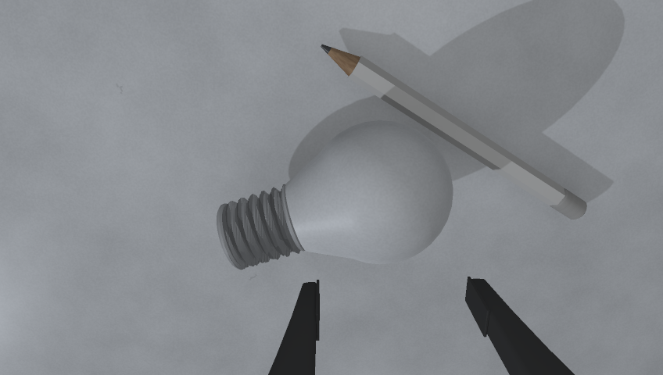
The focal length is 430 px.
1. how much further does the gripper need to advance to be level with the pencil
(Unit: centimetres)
6.1 cm.
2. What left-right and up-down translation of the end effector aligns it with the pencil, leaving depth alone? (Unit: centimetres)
Right 3.2 cm, up 2.9 cm.
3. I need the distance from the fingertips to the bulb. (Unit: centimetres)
3.0 cm.
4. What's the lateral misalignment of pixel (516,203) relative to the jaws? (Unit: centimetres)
Right 6.4 cm.
